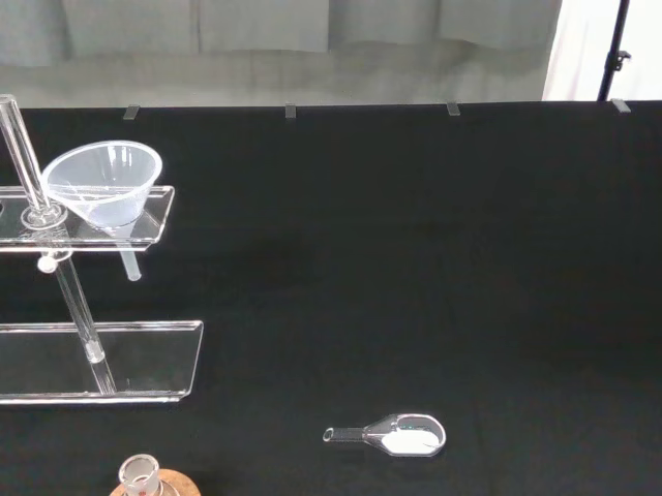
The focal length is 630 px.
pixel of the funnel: (x=104, y=184)
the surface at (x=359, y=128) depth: 98.9 centimeters
